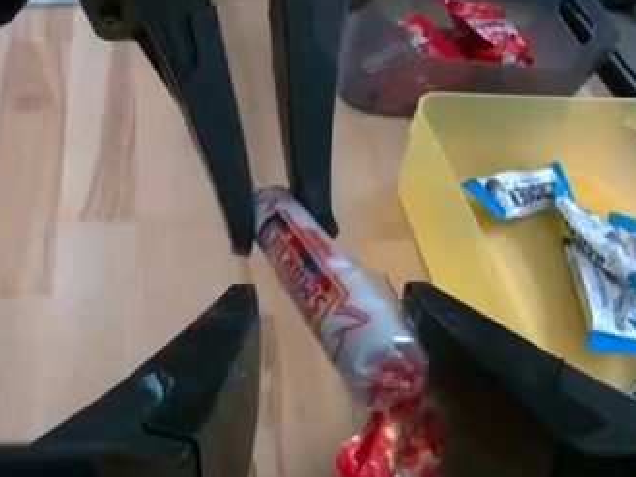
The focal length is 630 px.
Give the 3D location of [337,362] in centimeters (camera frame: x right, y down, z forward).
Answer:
(0.3, 1.8, 9.3)

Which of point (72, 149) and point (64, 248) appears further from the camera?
point (72, 149)

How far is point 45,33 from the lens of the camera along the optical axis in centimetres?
43.5

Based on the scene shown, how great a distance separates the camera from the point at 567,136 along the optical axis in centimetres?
43.5

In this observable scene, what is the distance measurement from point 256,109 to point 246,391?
36.5 cm

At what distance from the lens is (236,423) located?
3.09 inches

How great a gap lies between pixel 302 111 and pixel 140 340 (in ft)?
0.692

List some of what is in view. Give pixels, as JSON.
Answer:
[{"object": "red packet", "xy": [391, 454]}]

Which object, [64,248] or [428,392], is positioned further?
[64,248]

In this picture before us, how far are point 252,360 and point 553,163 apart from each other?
1.346 ft

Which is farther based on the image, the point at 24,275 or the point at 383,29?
the point at 383,29

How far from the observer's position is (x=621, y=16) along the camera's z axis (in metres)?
2.602

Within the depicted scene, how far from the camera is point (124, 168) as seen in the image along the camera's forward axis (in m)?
0.374

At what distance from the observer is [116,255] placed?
13.15 inches

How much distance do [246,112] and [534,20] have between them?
27.7 centimetres

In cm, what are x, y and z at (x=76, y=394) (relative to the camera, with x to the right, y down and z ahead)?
(-11.0, 7.1, 28.3)

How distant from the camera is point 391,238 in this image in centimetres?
38.7

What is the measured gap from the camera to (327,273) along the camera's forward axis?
0.343 feet
